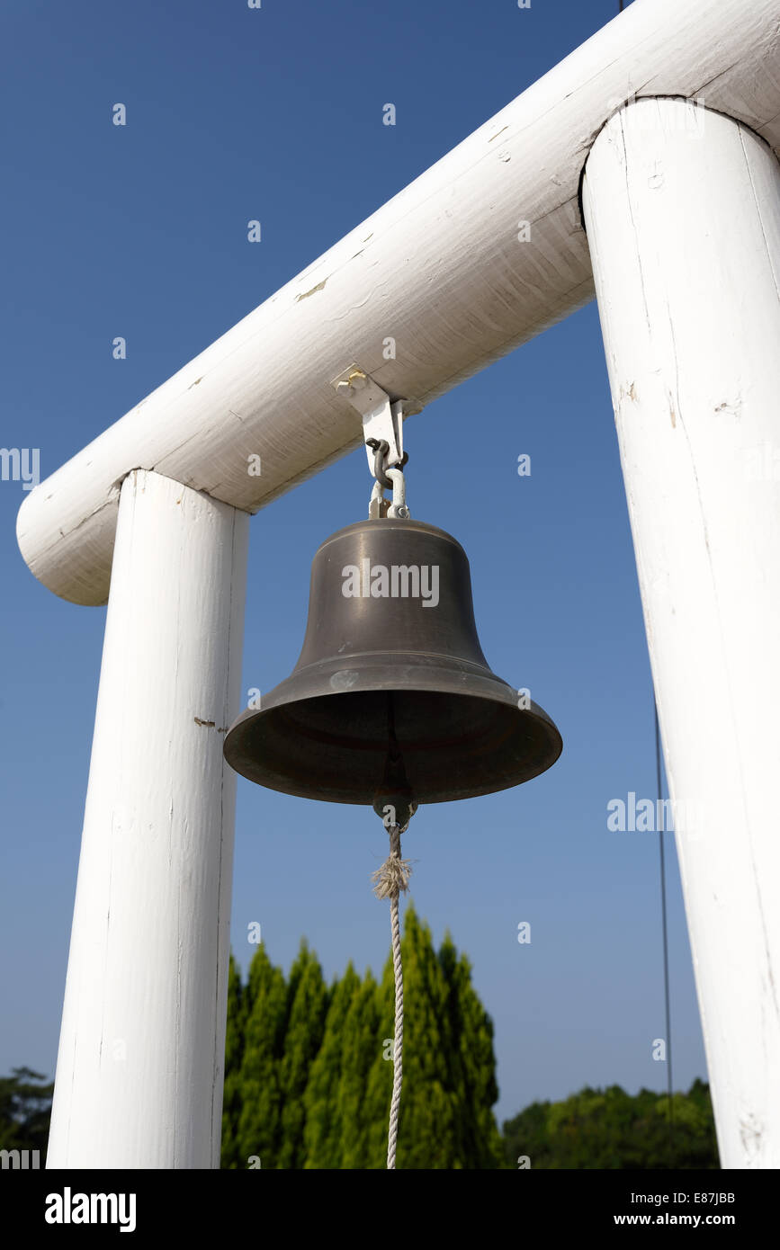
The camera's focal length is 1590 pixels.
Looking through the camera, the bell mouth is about 5ft away.
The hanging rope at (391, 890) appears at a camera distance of 4ft.
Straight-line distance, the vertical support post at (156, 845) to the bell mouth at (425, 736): 1ft.
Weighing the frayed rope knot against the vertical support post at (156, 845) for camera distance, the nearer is the frayed rope knot.
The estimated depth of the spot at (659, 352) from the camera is 4ft.
